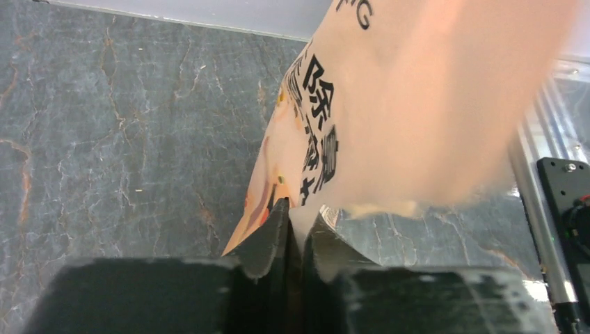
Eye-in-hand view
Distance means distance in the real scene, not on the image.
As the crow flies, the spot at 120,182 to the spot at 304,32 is 317 mm.
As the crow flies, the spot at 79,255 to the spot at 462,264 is 383 mm.
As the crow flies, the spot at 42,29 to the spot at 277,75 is 303 mm.
